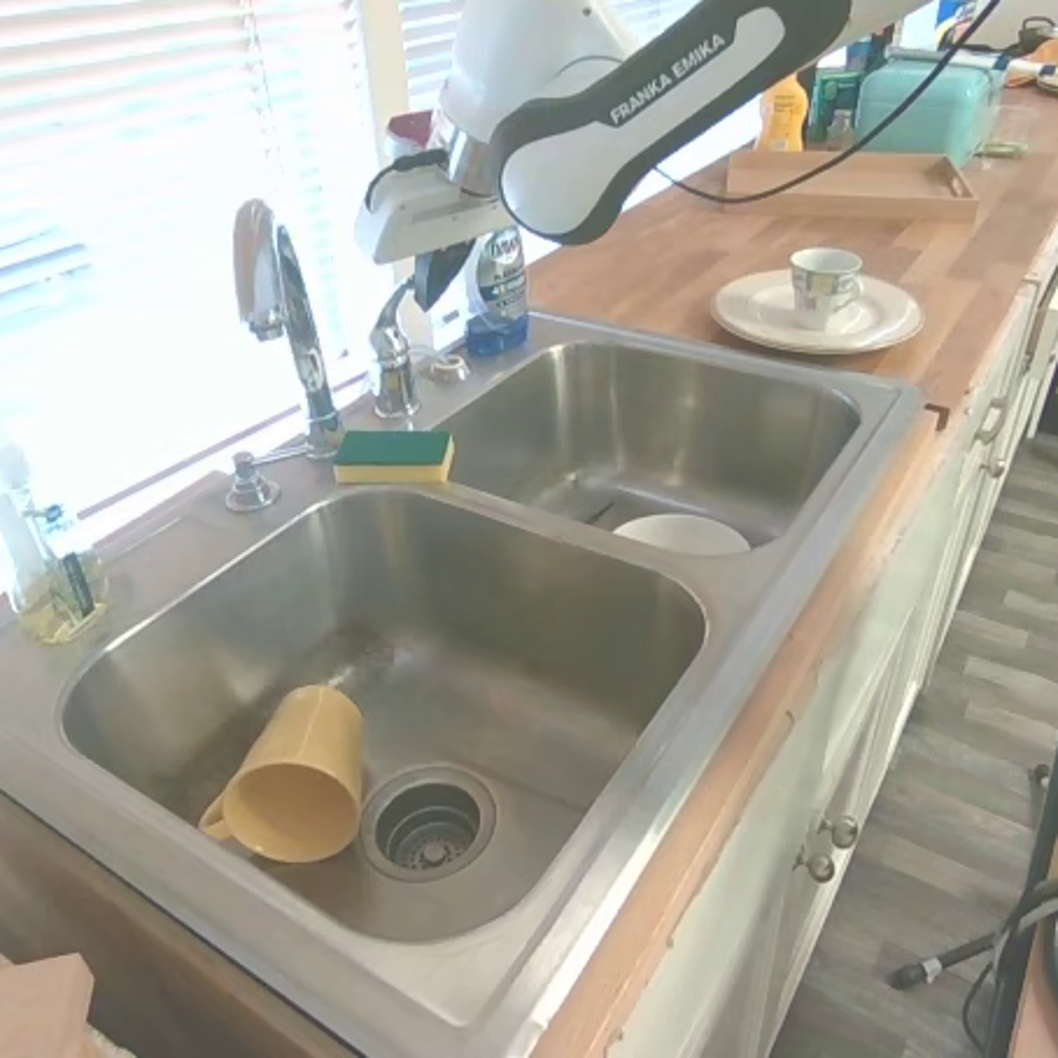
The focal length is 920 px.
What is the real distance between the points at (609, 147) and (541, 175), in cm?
4.8
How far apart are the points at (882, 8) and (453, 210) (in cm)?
37.3
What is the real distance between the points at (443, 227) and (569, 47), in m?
0.190
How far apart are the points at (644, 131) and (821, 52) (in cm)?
11.0
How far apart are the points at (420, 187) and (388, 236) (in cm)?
4.8
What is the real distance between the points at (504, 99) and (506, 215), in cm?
15.9
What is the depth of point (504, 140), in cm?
61.0
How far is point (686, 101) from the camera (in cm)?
55.3
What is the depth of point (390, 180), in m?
0.710
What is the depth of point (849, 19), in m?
0.517
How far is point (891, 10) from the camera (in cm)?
52.6
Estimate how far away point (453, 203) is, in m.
0.765
